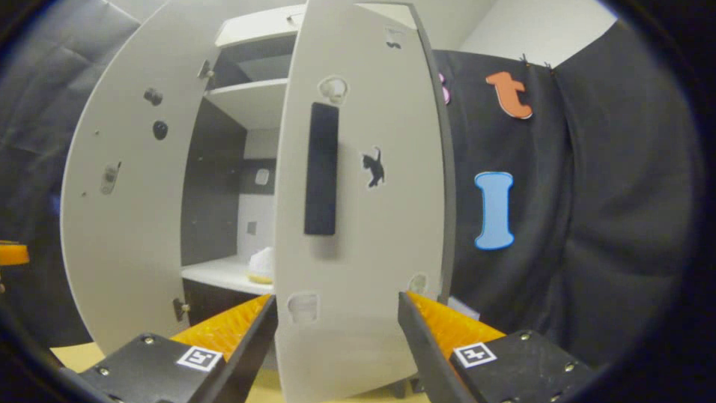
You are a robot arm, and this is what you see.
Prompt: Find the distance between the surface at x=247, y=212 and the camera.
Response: Roughly 682 mm from the viewpoint.

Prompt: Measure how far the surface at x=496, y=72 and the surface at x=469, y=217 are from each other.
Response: Around 784 mm.

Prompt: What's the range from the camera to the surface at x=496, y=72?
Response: 828 mm from the camera.

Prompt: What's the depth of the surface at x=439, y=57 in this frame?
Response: I'd say 870 mm.

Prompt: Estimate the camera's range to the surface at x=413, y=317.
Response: I'd say 118 mm.

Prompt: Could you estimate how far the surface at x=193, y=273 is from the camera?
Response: 382 mm from the camera.

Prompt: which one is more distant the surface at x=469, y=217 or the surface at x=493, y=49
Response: Farther: the surface at x=493, y=49

